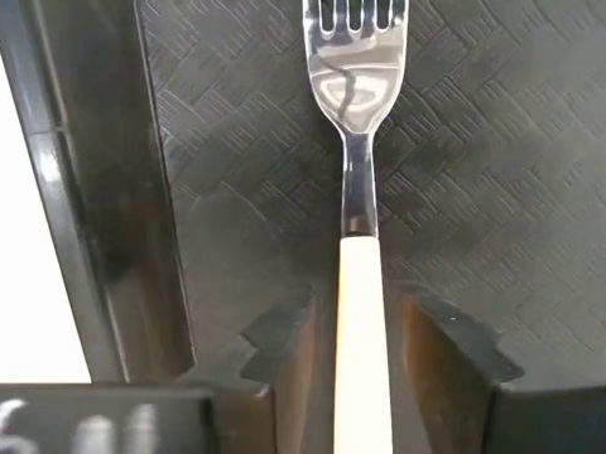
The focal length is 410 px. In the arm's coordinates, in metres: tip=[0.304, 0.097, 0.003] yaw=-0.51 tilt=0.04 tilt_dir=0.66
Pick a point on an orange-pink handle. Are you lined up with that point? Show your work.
Orange-pink handle: at (359, 328)
Going straight down, the gripper lands at: (361, 302)
Gap right in the image ≈ -0.002 m
Gap up in the image ≈ -0.001 m
Image right, in the arm's axes = (cos(yaw), sin(yaw)) = (cos(-0.51), sin(-0.51)) = (0.873, -0.488)
Image up, in the arm's axes = (-sin(yaw), cos(yaw)) = (0.488, 0.873)
Move = gap right · image right + gap up · image up = -0.002 · (0.873, -0.488) + (-0.001) · (0.488, 0.873) = (-0.002, 0.000) m
New position = tip + move = (0.304, 0.097) + (-0.002, 0.000) = (0.302, 0.097) m
Length of the move = √((-0.002)² + 0.000²) = 0.002 m
Lined up (within 0.02 m)? 0.002 < 0.02, so yes
